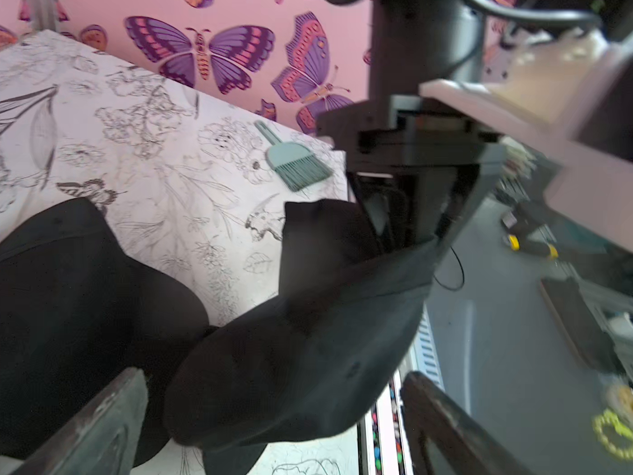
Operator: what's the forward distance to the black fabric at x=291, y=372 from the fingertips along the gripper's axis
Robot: around 2.6 centimetres
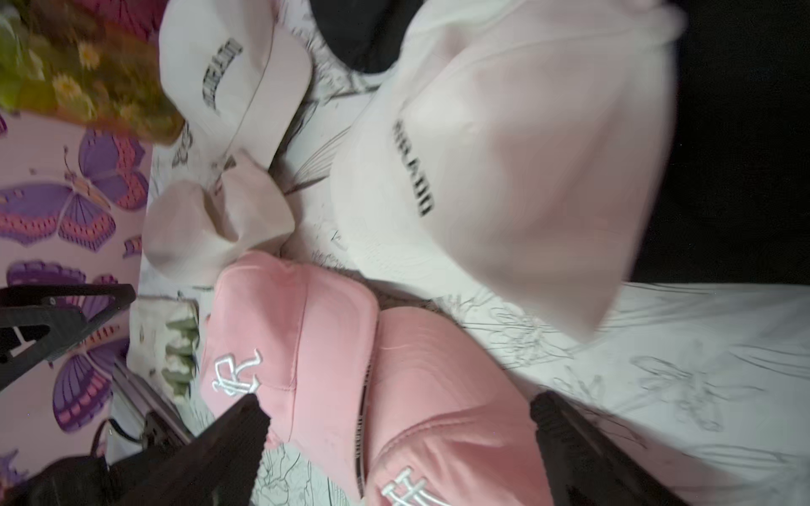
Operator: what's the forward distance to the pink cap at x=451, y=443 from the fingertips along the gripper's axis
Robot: around 3.4 centimetres
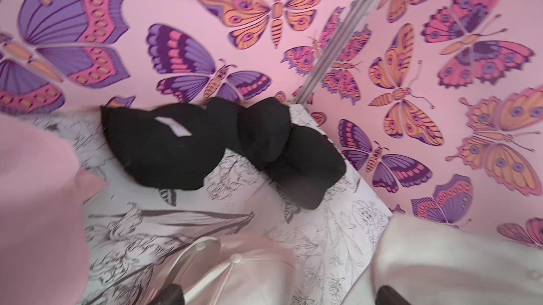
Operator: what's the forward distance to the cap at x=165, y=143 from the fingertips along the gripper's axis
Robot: around 27.4 centimetres
